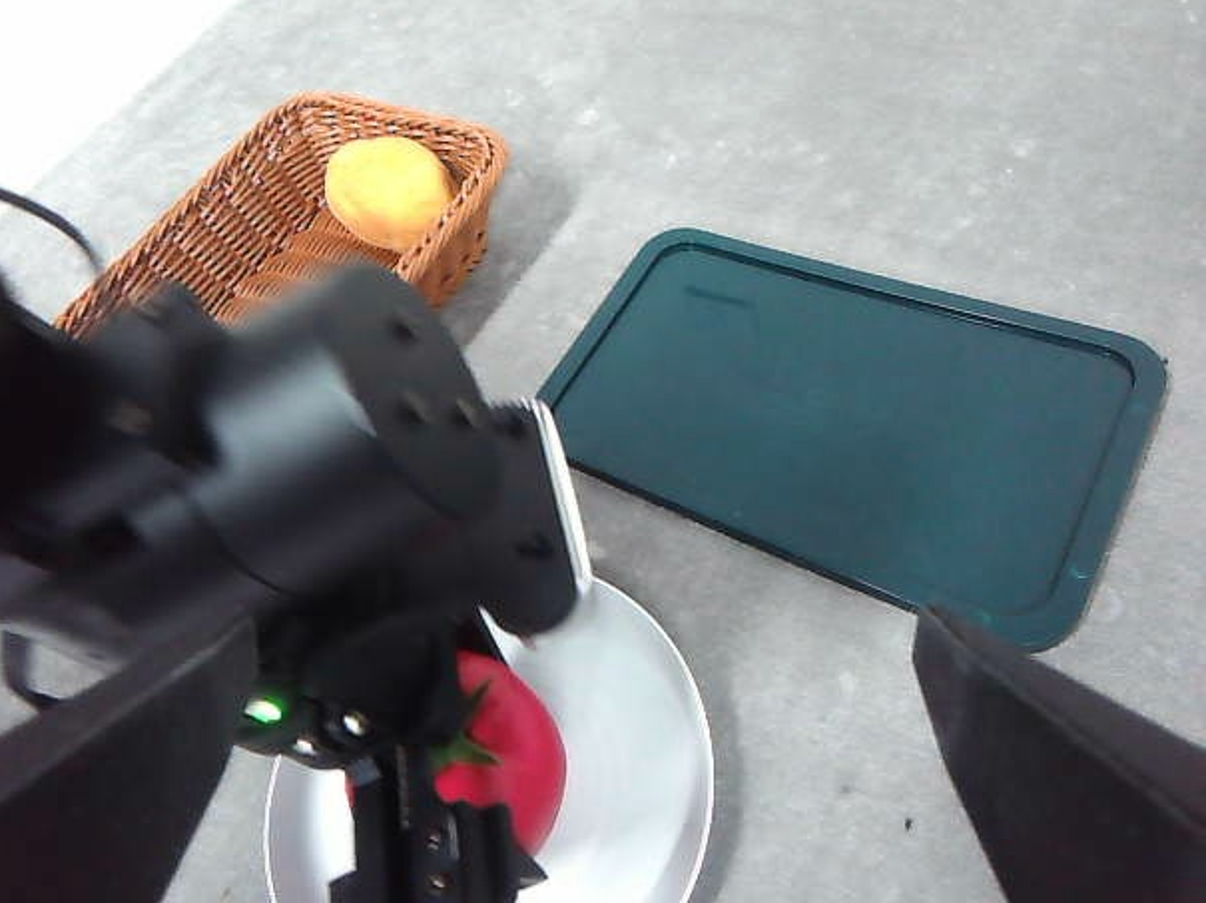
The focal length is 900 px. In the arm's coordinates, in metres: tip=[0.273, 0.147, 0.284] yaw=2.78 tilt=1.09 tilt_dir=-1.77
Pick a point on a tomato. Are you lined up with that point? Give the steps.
Tomato: at (513, 754)
Going straight down, the gripper lands: below the picture
Error right in the picture ≈ -0.081 m
Error up in the picture ≈ 0.056 m
Picture right, in the arm's axes = (cos(yaw), sin(yaw)) = (cos(2.78), sin(2.78)) = (-0.935, 0.354)
Picture up, in the arm's axes = (-sin(yaw), cos(yaw)) = (-0.354, -0.935)
Move = error right × picture right + error up × picture up = -0.081 × (-0.935, 0.354) + 0.056 × (-0.354, -0.935) = (0.056, -0.081) m
Target = tip + move = (0.273, 0.147) + (0.056, -0.081) = (0.329, 0.066) m
Length of the move = √(0.056² + (-0.081)²) = 0.098 m
Lined up (within 0.02 m)? 0.098 ≥ 0.02, so no
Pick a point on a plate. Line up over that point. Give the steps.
Plate: at (638, 724)
Going straight down, the gripper lands: below the picture
Error right in the picture ≈ -0.048 m
Error up in the picture ≈ 0.082 m
Picture right, in the arm's axes = (cos(yaw), sin(yaw)) = (cos(2.78), sin(2.78)) = (-0.935, 0.354)
Picture up, in the arm's axes = (-sin(yaw), cos(yaw)) = (-0.354, -0.935)
Move = error right × picture right + error up × picture up = -0.048 × (-0.935, 0.354) + 0.082 × (-0.354, -0.935) = (0.016, -0.094) m
Target = tip + move = (0.273, 0.147) + (0.016, -0.094) = (0.289, 0.053) m
Length of the move = √(0.016² + (-0.094)²) = 0.095 m
Lined up before the move (within 0.02 m)? 0.095 ≥ 0.02, so no
